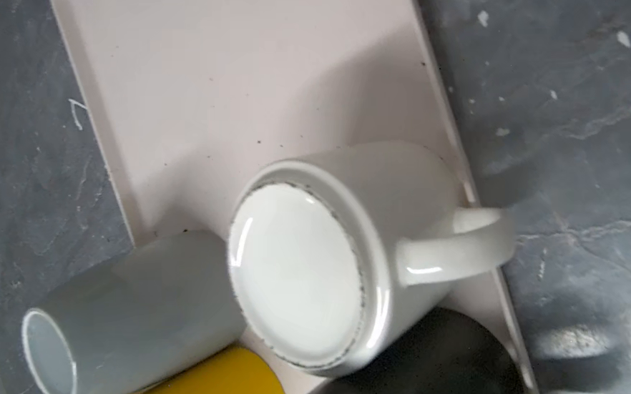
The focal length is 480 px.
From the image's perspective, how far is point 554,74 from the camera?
0.189 meters

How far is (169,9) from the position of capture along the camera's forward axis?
33.3 centimetres

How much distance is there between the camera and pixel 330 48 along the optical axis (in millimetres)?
257

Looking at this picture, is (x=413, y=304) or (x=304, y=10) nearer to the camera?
(x=413, y=304)

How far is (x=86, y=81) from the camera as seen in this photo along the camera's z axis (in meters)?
0.394

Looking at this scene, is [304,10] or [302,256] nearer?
[302,256]

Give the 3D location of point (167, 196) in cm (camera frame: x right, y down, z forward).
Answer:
(-10.1, 0.0, 37.1)

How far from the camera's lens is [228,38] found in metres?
0.305

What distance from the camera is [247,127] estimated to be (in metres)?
0.308

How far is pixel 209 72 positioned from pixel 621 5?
236mm

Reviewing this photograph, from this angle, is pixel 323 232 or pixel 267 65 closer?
pixel 323 232

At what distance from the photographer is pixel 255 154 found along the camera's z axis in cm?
30.8

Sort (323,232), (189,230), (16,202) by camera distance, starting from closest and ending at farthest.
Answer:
(323,232), (189,230), (16,202)

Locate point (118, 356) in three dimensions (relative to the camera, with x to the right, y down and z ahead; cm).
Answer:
(-10.1, 8.0, 28.1)

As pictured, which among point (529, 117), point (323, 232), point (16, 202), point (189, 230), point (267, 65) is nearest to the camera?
point (323, 232)

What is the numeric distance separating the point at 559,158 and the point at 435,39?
0.254 feet

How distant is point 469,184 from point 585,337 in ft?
0.275

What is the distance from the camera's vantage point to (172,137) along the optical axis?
14.02 inches

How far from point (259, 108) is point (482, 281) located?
16.1 centimetres

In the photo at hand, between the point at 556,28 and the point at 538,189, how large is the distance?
0.064 meters

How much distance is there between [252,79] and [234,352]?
16.9 cm

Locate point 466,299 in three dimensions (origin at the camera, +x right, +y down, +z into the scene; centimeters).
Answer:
(7.5, 4.8, 22.9)

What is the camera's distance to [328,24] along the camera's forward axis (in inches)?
10.06
